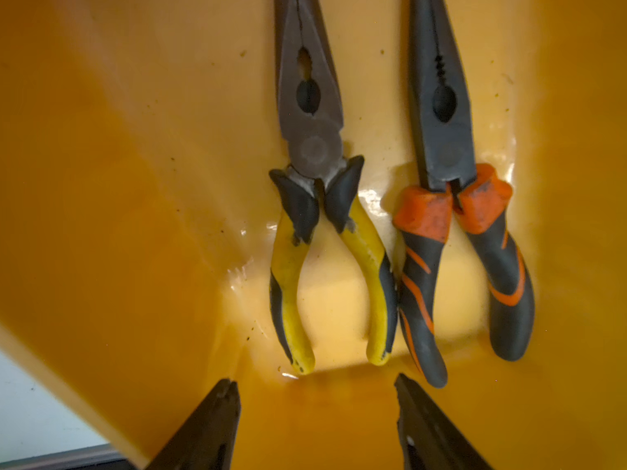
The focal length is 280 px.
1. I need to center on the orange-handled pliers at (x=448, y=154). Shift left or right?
Right for the orange-handled pliers at (x=448, y=154).
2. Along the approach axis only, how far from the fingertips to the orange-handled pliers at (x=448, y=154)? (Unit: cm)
The orange-handled pliers at (x=448, y=154): 3.7 cm.
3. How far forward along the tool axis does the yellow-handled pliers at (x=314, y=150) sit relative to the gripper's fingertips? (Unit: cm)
Looks like 3.4 cm.
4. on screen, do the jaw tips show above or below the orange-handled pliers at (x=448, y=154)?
The jaw tips appear below the orange-handled pliers at (x=448, y=154) in the picture.
